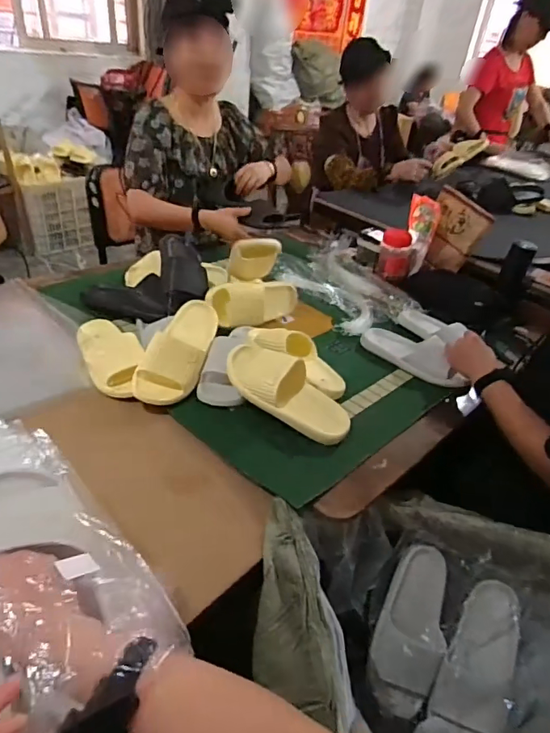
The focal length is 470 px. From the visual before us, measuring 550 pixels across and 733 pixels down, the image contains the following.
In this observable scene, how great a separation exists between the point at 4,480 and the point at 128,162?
1252 millimetres

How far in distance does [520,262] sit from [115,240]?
151.4 cm

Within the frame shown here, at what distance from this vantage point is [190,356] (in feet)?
2.906

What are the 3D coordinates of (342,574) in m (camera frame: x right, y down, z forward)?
(0.117, 0.358, 0.795)

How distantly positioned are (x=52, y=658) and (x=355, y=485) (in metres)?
0.489

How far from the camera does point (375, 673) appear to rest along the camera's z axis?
759 mm

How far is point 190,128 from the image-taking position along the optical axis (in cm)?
159.1

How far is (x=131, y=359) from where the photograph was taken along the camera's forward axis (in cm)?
87.4

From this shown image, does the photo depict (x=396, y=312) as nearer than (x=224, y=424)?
No

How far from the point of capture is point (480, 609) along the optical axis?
2.525 ft

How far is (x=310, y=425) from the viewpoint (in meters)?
0.840

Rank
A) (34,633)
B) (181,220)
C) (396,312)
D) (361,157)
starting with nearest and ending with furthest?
1. (34,633)
2. (396,312)
3. (181,220)
4. (361,157)

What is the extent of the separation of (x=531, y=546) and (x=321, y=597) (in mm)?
375

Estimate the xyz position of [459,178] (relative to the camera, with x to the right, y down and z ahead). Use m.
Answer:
(0.929, -0.941, 2.411)

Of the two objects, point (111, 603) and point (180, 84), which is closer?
point (111, 603)

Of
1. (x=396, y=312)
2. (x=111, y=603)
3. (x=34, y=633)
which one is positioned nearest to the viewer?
(x=34, y=633)

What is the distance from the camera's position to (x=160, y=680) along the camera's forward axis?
36.2cm

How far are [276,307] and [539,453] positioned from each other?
0.673m

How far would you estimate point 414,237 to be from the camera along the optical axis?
1593 mm

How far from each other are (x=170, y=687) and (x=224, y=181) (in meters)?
1.625

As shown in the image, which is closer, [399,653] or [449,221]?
[399,653]

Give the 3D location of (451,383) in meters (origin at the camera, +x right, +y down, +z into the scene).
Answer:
(0.391, 0.039, 1.033)

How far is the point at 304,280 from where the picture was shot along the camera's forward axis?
1.409m
